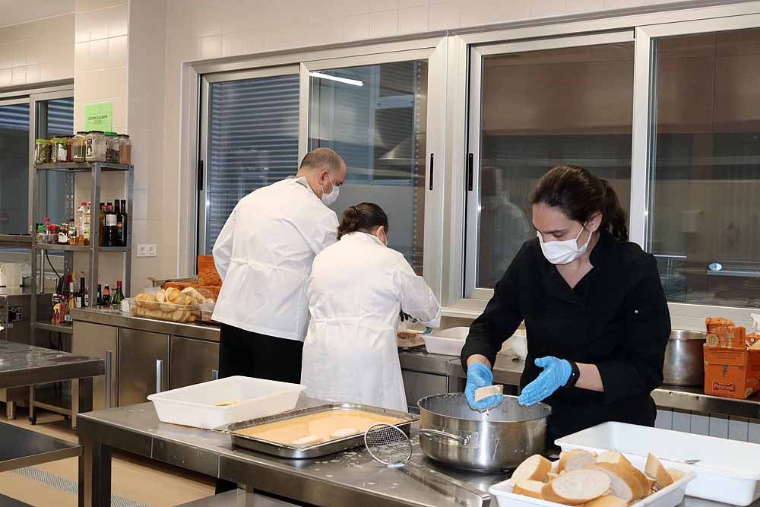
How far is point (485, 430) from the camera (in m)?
1.692
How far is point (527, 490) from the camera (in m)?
1.435
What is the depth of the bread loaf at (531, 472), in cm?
152.1
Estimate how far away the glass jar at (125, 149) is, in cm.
517.2
